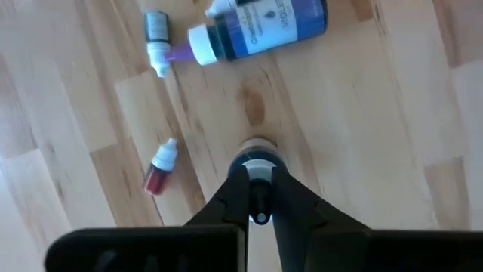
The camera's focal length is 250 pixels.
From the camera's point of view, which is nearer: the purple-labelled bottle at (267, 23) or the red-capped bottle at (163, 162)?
Going with the purple-labelled bottle.
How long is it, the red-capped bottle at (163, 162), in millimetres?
Estimated 49 mm.
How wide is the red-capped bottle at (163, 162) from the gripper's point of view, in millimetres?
Looks like 17 mm.
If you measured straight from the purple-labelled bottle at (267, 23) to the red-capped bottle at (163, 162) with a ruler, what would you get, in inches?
Close to 5.0 in.
